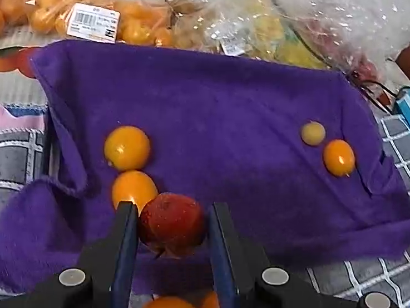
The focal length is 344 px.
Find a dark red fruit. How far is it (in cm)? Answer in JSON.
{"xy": [172, 223], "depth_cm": 11.0}
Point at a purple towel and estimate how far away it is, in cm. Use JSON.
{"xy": [234, 106], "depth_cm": 34.4}
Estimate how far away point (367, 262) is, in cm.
25.5
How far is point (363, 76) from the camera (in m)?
0.416
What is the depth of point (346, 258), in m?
0.248
